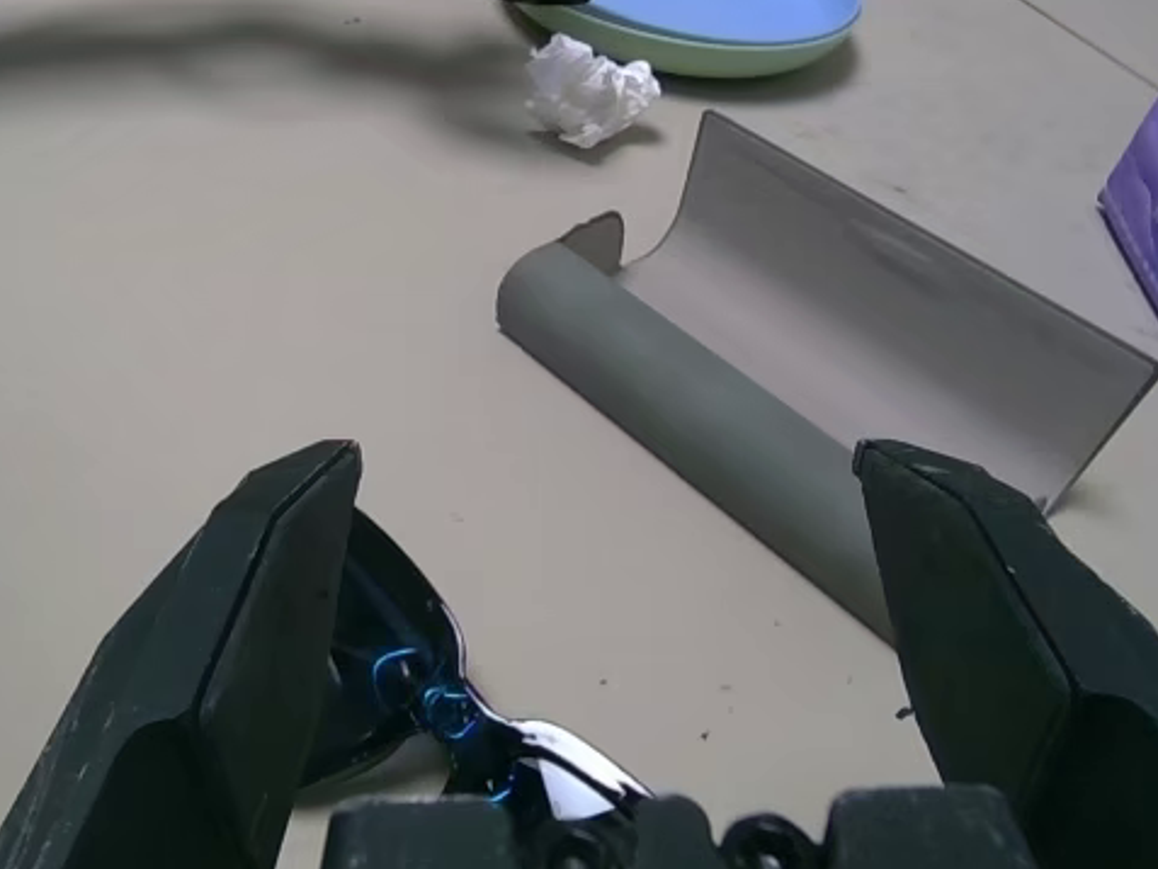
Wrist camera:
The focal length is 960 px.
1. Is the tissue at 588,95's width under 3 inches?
yes
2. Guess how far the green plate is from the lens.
Depth: 16.4 inches.
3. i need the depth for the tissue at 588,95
Around 14.6 inches.
